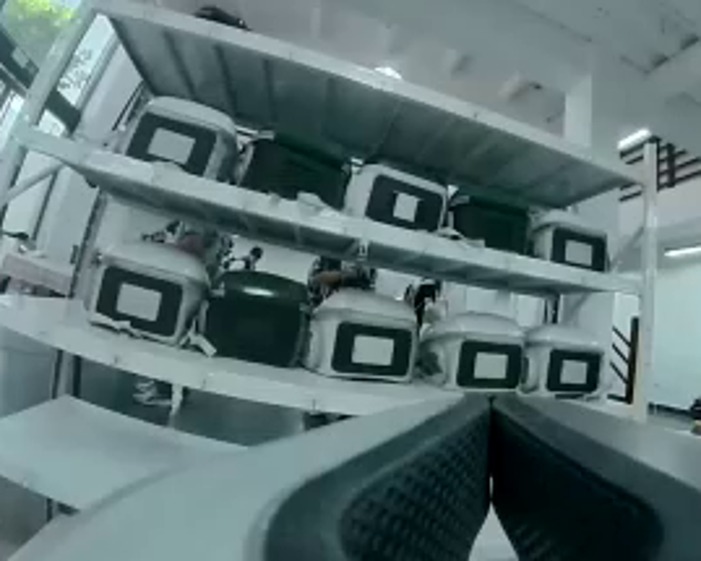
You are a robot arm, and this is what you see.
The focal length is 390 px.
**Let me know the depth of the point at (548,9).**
Roughly 162.0 centimeters from the viewpoint.

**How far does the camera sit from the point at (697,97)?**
Depth: 176.3 centimeters.

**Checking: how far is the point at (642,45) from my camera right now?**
Maybe 159.4 centimeters.

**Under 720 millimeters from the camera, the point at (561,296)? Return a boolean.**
false

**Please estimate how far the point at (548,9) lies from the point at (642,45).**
66.2 centimeters or so.

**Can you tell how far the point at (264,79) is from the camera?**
I'd say 123.1 centimeters.

